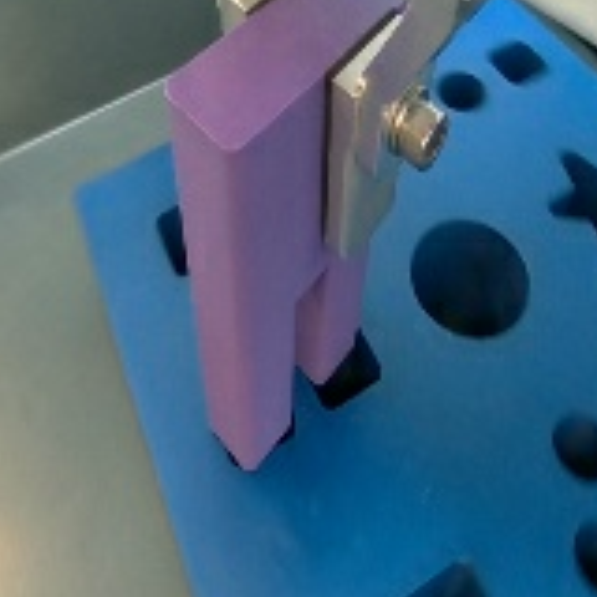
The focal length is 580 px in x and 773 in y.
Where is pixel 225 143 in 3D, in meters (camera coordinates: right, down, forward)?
(-0.014, -0.022, 0.108)

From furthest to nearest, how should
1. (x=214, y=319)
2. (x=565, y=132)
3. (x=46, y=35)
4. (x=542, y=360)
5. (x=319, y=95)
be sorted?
(x=46, y=35), (x=565, y=132), (x=542, y=360), (x=214, y=319), (x=319, y=95)

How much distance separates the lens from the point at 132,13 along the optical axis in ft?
1.106

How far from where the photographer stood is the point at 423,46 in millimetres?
114

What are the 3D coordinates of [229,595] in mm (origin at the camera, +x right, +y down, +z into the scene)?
(-20, 64, 165)

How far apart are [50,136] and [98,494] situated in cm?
18.3

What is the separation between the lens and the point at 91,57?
1.105ft

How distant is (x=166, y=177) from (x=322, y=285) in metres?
0.111

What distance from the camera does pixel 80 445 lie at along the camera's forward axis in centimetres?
24.5

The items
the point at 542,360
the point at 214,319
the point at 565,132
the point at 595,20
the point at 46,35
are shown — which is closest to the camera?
the point at 595,20

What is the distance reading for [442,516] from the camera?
6.86 inches

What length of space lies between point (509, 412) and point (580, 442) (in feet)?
0.085

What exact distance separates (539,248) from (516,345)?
3.7 cm

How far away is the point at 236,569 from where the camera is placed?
169mm

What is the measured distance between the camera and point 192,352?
204 mm

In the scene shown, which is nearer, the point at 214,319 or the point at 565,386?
the point at 214,319

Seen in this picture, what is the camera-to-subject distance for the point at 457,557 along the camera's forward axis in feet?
0.554

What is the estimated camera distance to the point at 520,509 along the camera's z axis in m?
0.175

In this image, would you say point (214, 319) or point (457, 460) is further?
point (457, 460)

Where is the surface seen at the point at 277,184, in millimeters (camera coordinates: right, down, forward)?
(-4, -18, 121)

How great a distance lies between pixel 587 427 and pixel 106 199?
0.629 ft

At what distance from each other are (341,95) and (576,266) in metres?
0.140

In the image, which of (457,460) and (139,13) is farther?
(139,13)
